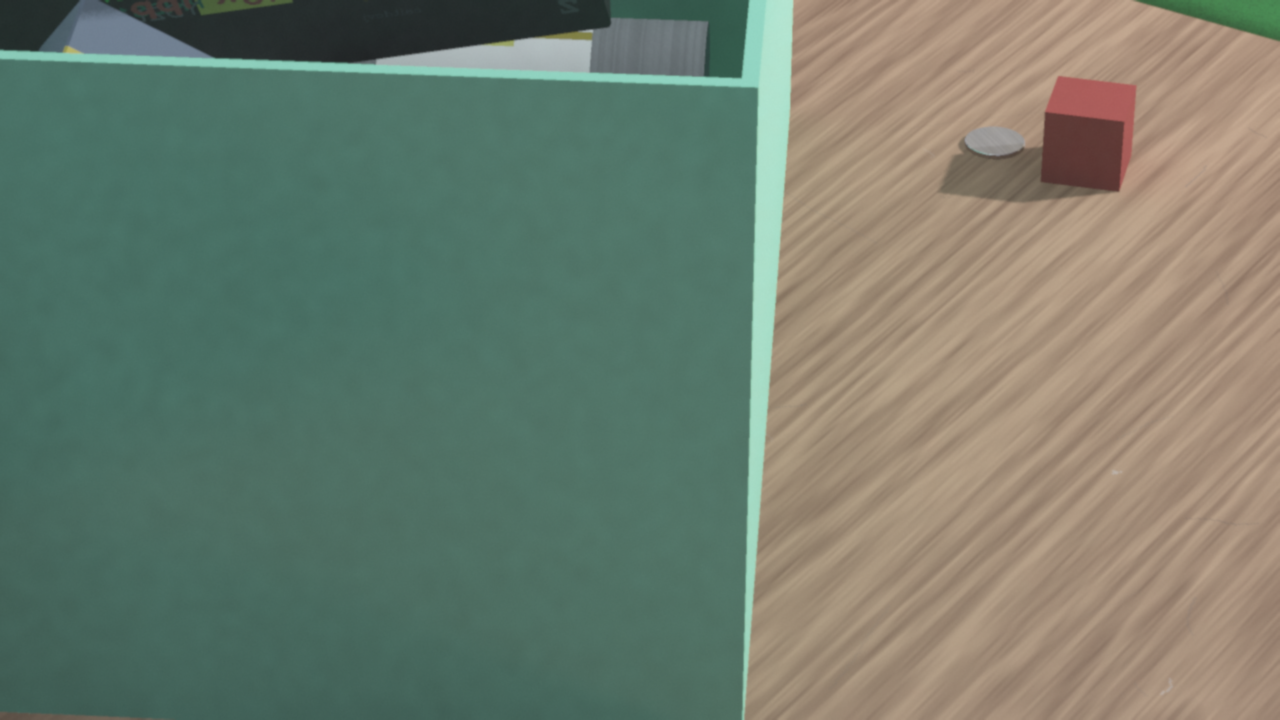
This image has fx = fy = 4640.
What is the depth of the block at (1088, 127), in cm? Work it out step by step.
True size ≈ 3.9 cm
Opposite edges: (1081, 186), (1094, 80)
Size in the image = √((1094 − 1081)² + (186 − 80)²) = 107 px
Depth = focal length × true size ÷ size in the image = 4640 × 3.9 ÷ 107 = 169.1 cm
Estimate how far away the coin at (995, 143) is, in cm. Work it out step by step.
True size ≈ 2.2 cm
Opposite edges: (965, 143), (1024, 143)
Size in the image = 1024 − 965 = 59 px
Depth = focal length × true size ÷ size in the image = 4640 × 2.2 ÷ 59 = 173.0 cm
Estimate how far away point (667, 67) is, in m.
1.624
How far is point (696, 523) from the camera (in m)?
1.337
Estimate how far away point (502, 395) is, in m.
1.318
